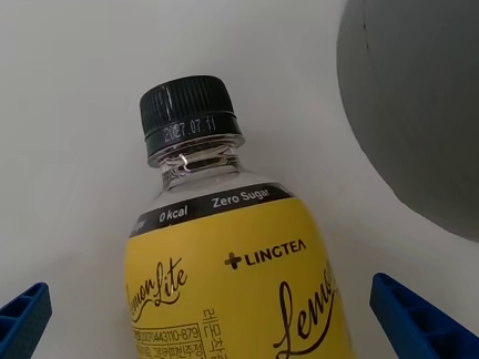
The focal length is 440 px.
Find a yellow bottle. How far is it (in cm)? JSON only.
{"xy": [251, 331], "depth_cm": 10.5}
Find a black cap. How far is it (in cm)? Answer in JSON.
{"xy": [187, 113], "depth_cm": 13.1}
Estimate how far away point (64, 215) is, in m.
0.17
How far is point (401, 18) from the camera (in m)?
0.13
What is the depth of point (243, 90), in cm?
18.4
